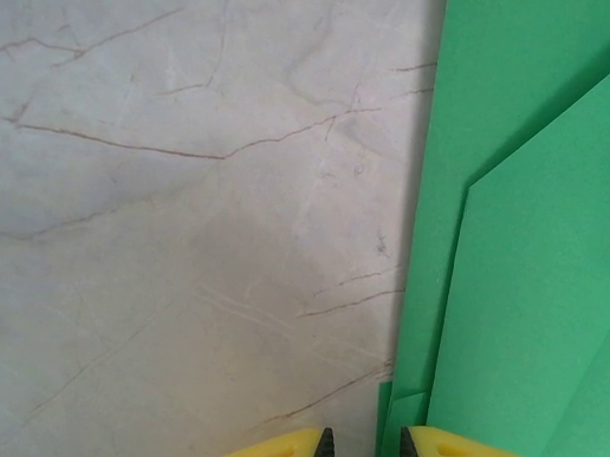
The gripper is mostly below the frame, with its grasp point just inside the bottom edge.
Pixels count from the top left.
approach-axis distance from fingertips to the green paper @ (583, 232): 0.020 m
the green paper @ (583, 232) lateral side vs the fingertips: right
tool-frame up/down offset to the green paper @ (583, 232): 0.039 m up
